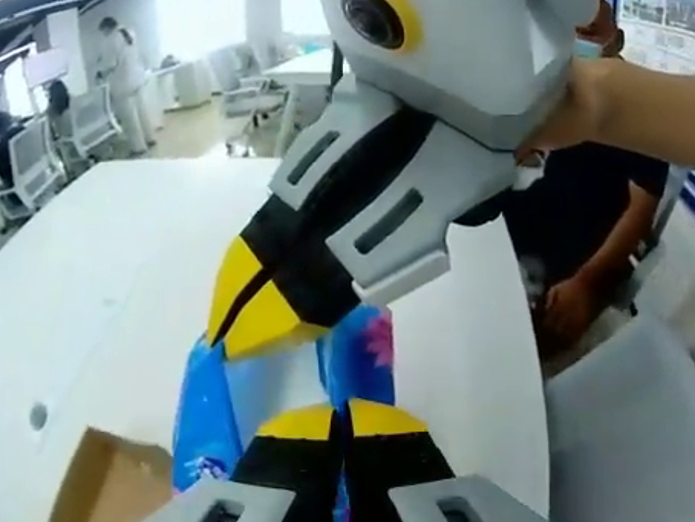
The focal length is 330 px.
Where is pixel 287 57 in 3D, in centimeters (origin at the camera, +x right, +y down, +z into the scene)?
(-65.7, -223.3, 300.4)

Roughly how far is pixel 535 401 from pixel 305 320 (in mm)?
323

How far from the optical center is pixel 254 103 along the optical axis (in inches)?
94.06

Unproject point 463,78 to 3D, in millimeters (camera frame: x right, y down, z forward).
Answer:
(30, -46, 69)

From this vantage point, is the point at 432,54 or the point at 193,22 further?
the point at 193,22

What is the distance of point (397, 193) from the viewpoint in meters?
0.101

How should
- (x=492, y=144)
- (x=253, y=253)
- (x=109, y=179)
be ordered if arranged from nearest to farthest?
(x=492, y=144), (x=253, y=253), (x=109, y=179)

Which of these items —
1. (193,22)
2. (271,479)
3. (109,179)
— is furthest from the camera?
(193,22)

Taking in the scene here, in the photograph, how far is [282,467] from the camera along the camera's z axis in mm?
64

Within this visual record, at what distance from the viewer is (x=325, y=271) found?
0.346ft

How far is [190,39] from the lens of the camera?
3.584 m

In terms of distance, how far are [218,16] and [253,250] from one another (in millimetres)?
5219

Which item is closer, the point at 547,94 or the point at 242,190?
the point at 547,94

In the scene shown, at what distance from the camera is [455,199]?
9.3cm

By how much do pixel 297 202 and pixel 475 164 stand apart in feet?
0.210

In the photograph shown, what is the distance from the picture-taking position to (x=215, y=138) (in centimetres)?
295.1

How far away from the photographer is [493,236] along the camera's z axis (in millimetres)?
510

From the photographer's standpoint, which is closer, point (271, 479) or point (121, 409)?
point (271, 479)

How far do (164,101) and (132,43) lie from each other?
5.349ft

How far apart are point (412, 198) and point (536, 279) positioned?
105.8 centimetres

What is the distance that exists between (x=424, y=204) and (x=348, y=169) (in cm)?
3.6

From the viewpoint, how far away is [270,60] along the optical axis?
282.8 cm

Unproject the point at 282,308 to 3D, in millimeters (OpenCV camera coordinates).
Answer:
(-22, 16, 107)
